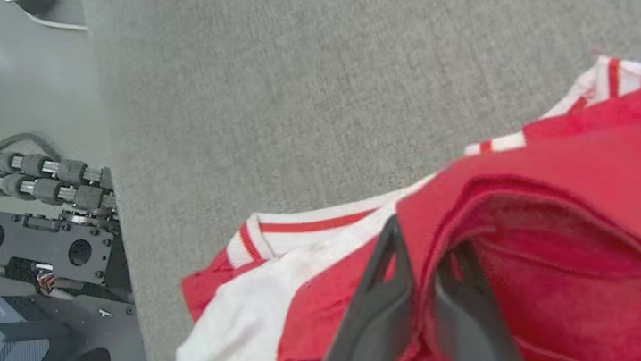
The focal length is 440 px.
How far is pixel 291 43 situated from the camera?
7.50 inches

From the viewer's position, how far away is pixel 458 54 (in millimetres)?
159

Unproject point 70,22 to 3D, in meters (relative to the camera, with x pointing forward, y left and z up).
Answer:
(0.763, 0.376, 0.241)

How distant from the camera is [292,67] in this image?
188 mm

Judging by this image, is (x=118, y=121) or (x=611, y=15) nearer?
(x=611, y=15)

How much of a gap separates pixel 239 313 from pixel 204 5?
0.458 feet

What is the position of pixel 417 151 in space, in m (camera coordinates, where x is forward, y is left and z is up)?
(0.157, -0.035, 0.011)

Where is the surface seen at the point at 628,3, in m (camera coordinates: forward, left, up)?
(0.140, -0.110, 0.066)

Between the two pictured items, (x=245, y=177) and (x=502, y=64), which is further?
(x=245, y=177)

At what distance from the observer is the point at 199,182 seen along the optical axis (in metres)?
0.198

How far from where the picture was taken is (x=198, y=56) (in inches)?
8.32

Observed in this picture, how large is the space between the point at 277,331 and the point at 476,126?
0.100 meters

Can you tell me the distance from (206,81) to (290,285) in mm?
103

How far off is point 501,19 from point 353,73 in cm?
6.0

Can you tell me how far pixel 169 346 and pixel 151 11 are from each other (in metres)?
0.154

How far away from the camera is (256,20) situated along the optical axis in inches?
7.90

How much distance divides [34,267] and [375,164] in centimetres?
46.2

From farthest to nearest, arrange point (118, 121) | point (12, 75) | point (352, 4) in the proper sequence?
point (12, 75) → point (118, 121) → point (352, 4)

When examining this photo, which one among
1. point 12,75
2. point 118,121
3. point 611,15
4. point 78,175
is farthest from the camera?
point 12,75

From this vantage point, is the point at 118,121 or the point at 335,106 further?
the point at 118,121

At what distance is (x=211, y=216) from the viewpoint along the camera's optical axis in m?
0.192

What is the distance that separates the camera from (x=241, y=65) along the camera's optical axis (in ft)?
0.654

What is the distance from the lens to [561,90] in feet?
0.463
